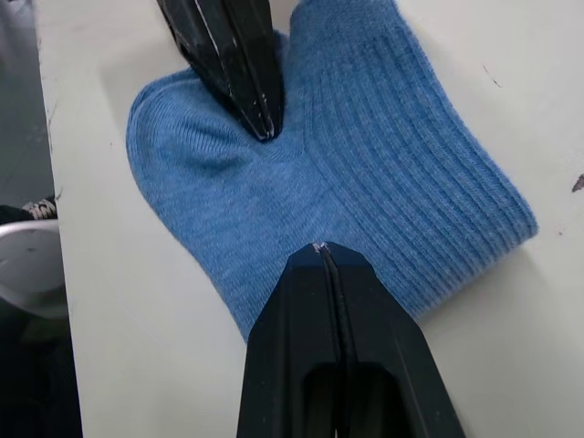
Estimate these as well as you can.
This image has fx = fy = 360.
**Pixel (233, 171) to pixel (410, 67), how far? (Unit: cm) Leave out the unit.**
6.2

**In this picture, how far from the camera is pixel (144, 420)? (Unit: cm) Leave out the unit.**
9.4

**Pixel (417, 228) is less than 7 centimeters from camera, true? Answer yes or no.**
No.

**the camera and pixel (542, 363) less than 20 centimeters apart? Answer yes or no.**
Yes.

**Which object lies further away from the lens, pixel (410, 67) or pixel (171, 166)?**
pixel (171, 166)

**Depth to pixel (336, 234), please. (Unit: cm) Leave out the unit.**
10.1

**So is pixel (233, 171) further from the camera than 23 centimeters, would you say? Answer yes or no.**
No.

